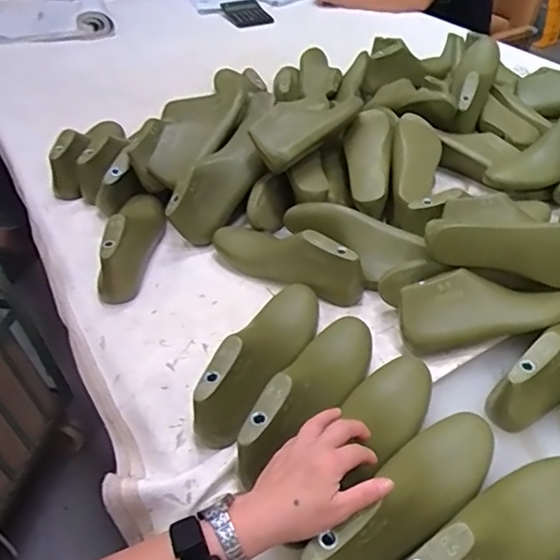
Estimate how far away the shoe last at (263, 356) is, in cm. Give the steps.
Edge pixels: (310, 288), (196, 439)
True size ≈ 23.1 cm
Size in the image = sqrt((310 - 196)^2 + (439 - 288)^2) = 189 px
Focal length ≈ 530 px
Distance from the camera = focal length * true size / size in the image = 530 * 23.1 / 189 = 64.8 cm
